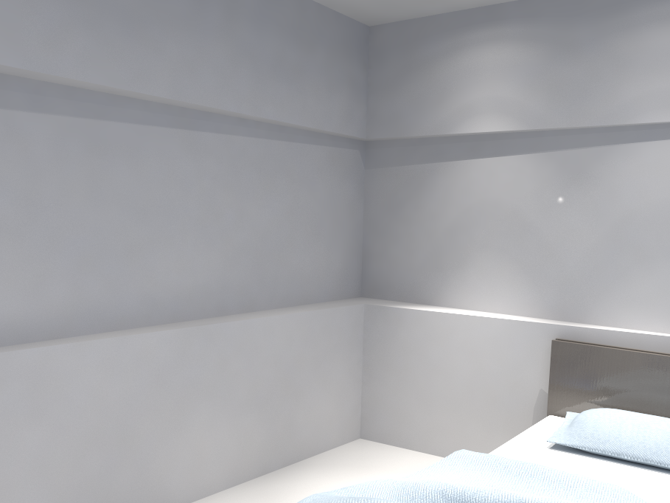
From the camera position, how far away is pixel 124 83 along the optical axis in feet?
9.46

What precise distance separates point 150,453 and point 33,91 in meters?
1.71

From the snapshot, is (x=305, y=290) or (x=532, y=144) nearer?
(x=532, y=144)

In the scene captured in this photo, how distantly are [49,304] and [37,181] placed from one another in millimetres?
528

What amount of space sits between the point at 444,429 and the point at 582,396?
904 millimetres

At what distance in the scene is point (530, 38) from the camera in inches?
148

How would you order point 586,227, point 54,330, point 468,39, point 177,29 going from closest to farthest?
point 54,330 → point 177,29 → point 586,227 → point 468,39

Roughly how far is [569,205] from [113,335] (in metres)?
2.55

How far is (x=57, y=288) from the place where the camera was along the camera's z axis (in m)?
2.84

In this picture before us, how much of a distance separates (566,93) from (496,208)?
0.77 metres

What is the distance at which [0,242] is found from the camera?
2633 mm

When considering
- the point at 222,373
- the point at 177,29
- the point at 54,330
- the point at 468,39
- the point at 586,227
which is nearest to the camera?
the point at 54,330

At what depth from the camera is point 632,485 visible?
2.62 m

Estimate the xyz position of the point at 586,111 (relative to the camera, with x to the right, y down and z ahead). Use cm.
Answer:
(138, -77, 360)

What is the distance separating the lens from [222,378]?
11.2 ft

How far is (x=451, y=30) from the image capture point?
4.06 m

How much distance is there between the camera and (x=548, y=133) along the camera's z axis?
12.5 feet

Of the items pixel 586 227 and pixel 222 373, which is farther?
pixel 586 227

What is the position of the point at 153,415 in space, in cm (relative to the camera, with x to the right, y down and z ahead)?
(-86, 78, 311)

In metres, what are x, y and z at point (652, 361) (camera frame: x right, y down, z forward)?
(1.59, 0.55, 3.28)

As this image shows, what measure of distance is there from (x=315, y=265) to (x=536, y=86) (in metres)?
1.71

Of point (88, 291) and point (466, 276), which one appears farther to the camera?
point (466, 276)

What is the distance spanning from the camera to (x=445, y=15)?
161 inches
